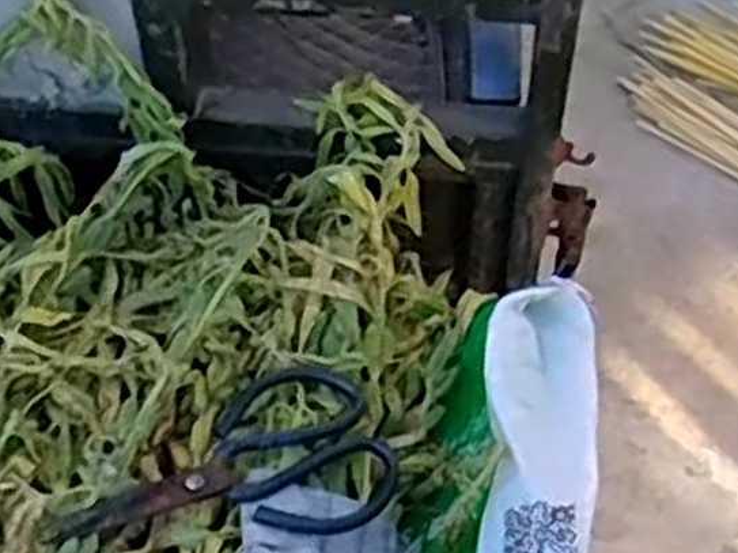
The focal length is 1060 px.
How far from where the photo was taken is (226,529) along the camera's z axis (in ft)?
2.021

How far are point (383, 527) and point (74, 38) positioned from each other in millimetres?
418

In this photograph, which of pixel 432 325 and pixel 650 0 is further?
pixel 650 0

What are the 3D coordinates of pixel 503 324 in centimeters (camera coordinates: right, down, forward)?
(8.8, 3.1, 69.0)

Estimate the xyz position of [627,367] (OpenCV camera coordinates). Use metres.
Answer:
(0.395, 0.140, 1.605)

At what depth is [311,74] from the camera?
113.3 cm

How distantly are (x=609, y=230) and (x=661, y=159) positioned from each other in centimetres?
19.6

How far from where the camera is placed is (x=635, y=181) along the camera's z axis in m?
1.817

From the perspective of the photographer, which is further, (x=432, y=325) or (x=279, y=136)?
(x=279, y=136)

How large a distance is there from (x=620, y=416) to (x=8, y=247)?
3.339 ft

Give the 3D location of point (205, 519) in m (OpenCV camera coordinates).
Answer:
(-0.094, 0.141, 0.622)

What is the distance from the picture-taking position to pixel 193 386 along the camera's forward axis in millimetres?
697

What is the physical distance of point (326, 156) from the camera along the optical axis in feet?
2.860

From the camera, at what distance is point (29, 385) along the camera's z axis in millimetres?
682

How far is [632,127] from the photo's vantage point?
6.241 ft

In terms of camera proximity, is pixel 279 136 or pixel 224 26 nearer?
pixel 279 136

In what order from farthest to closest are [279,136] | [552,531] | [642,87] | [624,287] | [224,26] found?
[642,87]
[624,287]
[224,26]
[279,136]
[552,531]

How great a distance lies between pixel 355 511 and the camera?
2.071 ft

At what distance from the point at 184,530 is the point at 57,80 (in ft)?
1.339

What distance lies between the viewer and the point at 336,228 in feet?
2.556

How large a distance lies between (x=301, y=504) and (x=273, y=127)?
353 mm

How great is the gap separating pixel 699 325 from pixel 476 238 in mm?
823

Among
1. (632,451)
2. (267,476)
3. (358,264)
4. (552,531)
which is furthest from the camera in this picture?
(632,451)
